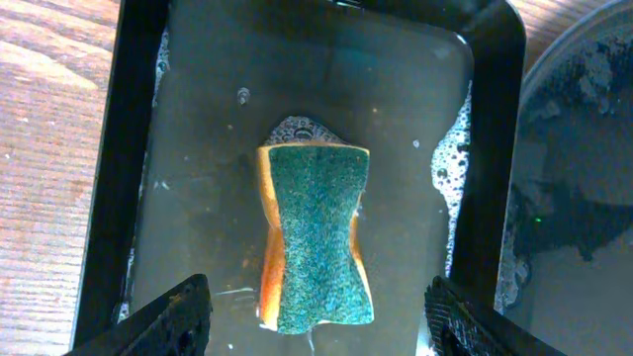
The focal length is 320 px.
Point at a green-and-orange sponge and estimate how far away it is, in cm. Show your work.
Location: (318, 237)
Endpoints: (311, 142), (317, 323)
Size in the image = sqrt((317 - 311)**2 + (323 - 142)**2) = 181 px
True size ~ 8.6 cm
Depth = focal length * true size / size in the image = 320 * 8.6 / 181 = 15.2 cm
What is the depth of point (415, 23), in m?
0.188
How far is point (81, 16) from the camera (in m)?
0.155
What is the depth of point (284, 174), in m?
0.148
